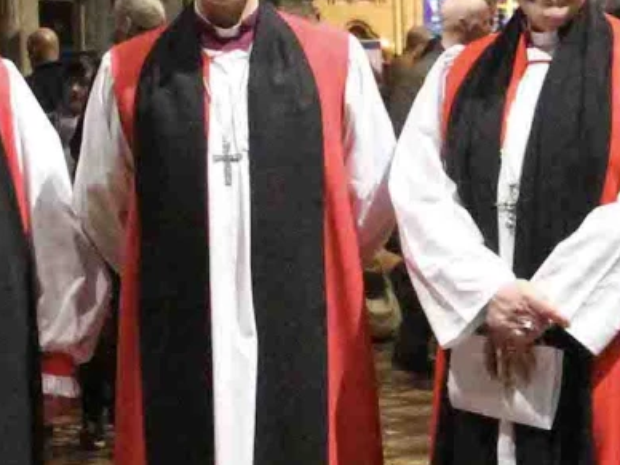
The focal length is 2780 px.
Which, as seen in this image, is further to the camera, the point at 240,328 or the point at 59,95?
the point at 59,95

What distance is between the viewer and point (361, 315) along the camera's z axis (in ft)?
16.9

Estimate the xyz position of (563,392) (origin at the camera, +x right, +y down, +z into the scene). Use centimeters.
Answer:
(46, 29, 500)

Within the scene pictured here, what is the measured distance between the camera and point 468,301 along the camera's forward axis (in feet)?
16.2

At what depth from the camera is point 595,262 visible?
4921 millimetres

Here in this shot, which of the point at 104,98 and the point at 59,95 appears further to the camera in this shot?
the point at 59,95

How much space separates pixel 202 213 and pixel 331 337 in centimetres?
33

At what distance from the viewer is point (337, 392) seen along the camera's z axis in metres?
5.09

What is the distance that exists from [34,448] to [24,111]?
645mm

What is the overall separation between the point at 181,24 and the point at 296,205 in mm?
408

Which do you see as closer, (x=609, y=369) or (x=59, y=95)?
(x=609, y=369)

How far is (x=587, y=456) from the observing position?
4.97 metres

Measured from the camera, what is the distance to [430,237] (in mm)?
4996

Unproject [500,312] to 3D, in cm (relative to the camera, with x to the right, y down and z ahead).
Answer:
(34, 14, 489)

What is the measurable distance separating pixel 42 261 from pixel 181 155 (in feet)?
1.24

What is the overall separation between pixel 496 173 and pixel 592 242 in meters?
0.26

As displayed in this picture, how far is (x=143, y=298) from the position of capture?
5.14 m

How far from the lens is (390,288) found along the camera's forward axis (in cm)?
1738

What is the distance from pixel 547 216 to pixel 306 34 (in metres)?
0.59

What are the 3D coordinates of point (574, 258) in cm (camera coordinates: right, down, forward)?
(47, 5, 493)

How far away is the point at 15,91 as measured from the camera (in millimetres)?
5315
